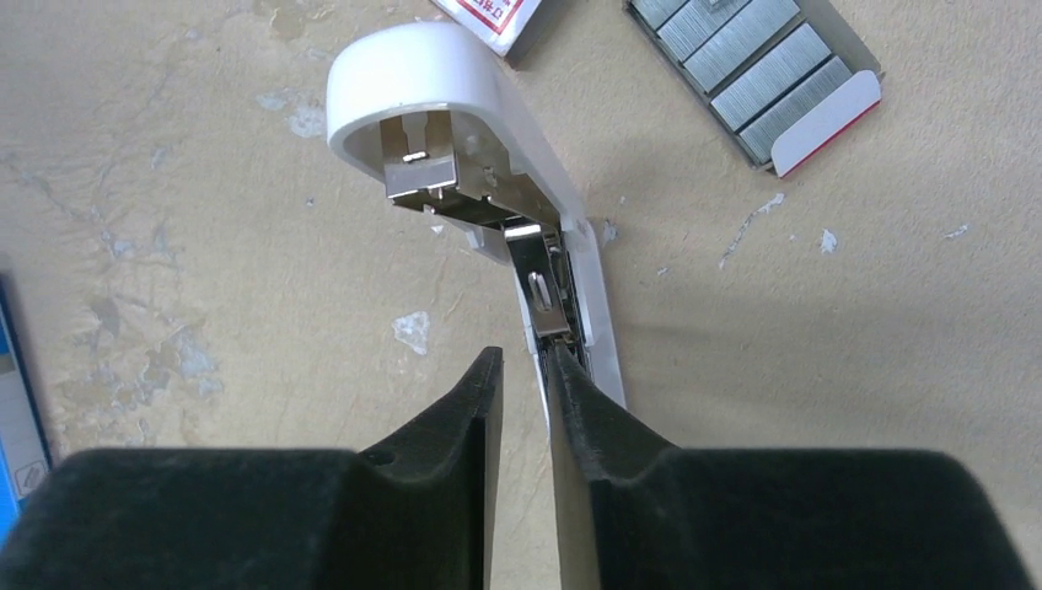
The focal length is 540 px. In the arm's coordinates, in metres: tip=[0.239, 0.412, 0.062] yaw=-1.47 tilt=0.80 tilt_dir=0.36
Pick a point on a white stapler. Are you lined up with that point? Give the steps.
White stapler: at (558, 309)
Where the gripper would land if lowered vertically: (561, 327)
Error right in the image ≈ 0.006 m
Error up in the image ≈ 0.012 m
Image right, in the arm's axes = (cos(yaw), sin(yaw)) = (cos(-1.47), sin(-1.47)) = (0.101, -0.995)
Image up, in the arm's axes = (-sin(yaw), cos(yaw)) = (0.995, 0.101)
Move = error right · image right + error up · image up = 0.006 · (0.101, -0.995) + 0.012 · (0.995, 0.101) = (0.013, -0.005) m
Goal = tip + move = (0.239, 0.412) + (0.013, -0.005) = (0.252, 0.407) m
Distance to move = √(0.013² + (-0.005)²) = 0.014 m
Lined up (within 0.02 m)? 0.014 < 0.02, so yes
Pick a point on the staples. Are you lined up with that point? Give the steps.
Staples: at (756, 74)
Where the gripper would land if lowered vertically: (561, 327)
Error right in the image ≈ 0.062 m
Error up in the image ≈ 0.083 m
Image right, in the arm's axes = (cos(yaw), sin(yaw)) = (cos(-1.47), sin(-1.47)) = (0.101, -0.995)
Image up, in the arm's axes = (-sin(yaw), cos(yaw)) = (0.995, 0.101)
Move = error right · image right + error up · image up = 0.062 · (0.101, -0.995) + 0.083 · (0.995, 0.101) = (0.089, -0.053) m
Goal = tip + move = (0.239, 0.412) + (0.089, -0.053) = (0.328, 0.359) m
Distance to move = √(0.089² + (-0.053)²) = 0.104 m
Lined up (within 0.02 m)? 0.104 ≥ 0.02, so no
